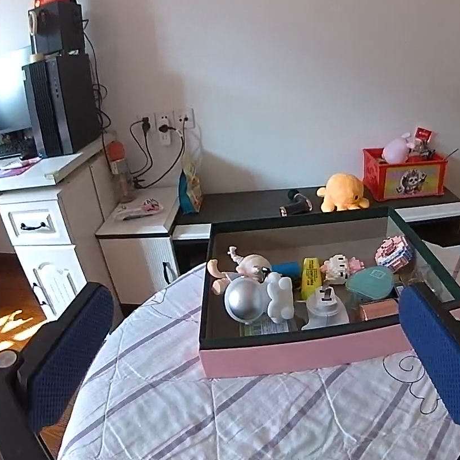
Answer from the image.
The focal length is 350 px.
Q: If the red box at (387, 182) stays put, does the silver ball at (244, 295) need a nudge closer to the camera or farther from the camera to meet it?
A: farther
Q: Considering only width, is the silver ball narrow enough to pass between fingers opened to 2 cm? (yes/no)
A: no
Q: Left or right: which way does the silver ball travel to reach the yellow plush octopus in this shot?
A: right
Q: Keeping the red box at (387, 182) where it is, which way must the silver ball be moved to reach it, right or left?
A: right
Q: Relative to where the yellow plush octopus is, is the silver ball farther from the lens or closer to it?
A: closer
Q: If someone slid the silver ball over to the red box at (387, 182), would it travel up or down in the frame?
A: up
